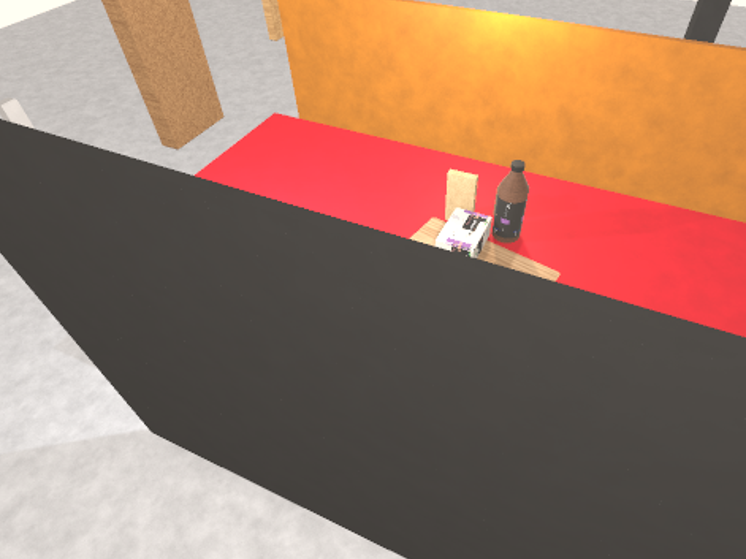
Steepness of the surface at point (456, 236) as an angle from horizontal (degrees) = 1
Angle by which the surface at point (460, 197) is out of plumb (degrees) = 0
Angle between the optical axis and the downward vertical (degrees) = 44
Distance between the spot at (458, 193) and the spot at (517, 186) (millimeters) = 155
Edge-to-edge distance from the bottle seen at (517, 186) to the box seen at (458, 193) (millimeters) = 54
